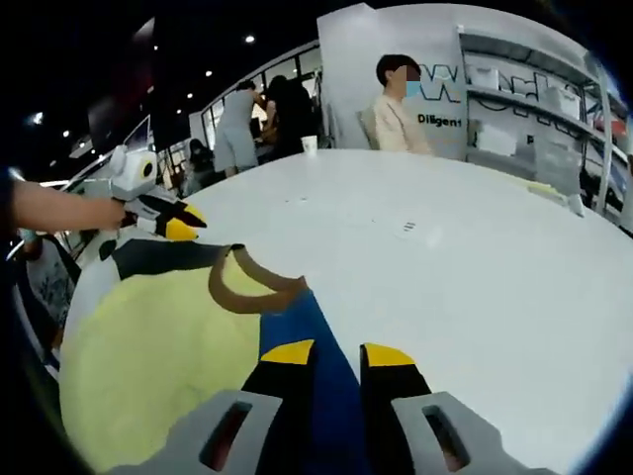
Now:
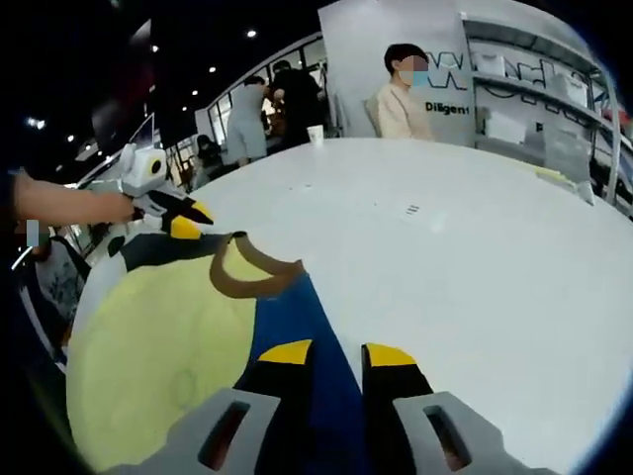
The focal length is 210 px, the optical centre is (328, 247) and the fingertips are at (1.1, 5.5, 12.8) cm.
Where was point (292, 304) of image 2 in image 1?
[296, 320]
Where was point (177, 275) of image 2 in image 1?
[174, 285]
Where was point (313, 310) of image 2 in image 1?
[317, 325]
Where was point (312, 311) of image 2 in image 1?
[316, 326]
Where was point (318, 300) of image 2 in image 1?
[323, 315]
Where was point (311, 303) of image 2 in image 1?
[315, 319]
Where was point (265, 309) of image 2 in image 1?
[269, 325]
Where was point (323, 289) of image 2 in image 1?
[326, 305]
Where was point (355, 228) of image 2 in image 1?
[353, 243]
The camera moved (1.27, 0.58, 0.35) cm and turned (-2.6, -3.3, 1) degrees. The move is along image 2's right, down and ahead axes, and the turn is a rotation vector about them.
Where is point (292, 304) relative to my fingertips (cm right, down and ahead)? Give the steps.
Match in image 1: (296, 320)
Lens distortion: small
With the camera's turn undone = (296, 320) rotated by (2.6, 3.3, -1) degrees = (310, 309)
Shift in x = 310 - 292 = 18 px
Pixels from centre = 310 - 328 = -18 px
Depth = (focal length × move right - pixels from centre × move ahead) / shift = (210 × 1.27 - (-18) × 0.35) / 18 = (266.7 - (-6.3)) / 18 = 273 / 18 = 15.2 cm
Right of the camera ≈ -2.7 cm
Down from the camera ≈ 4.3 cm
Offset = (right, down, depth) - fingertips = (-2.7, 4.3, 15.2) - (1.1, 5.5, 12.8) = (-3.8, -1.2, 2.4) cm
Is that point where the fingertips would close? no
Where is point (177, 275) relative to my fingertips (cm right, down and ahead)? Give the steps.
Match in image 1: (174, 285)
Lens distortion: too large to triangulate
Estimated depth ≈ 21.6 cm
Right of the camera ≈ -19.2 cm
Down from the camera ≈ 3.6 cm
Offset = (right, down, depth) - fingertips = (-19.2, 3.6, 21.6) - (1.1, 5.5, 12.8) = (-20.3, -1.9, 8.8) cm
Is that point where the fingertips would close? no
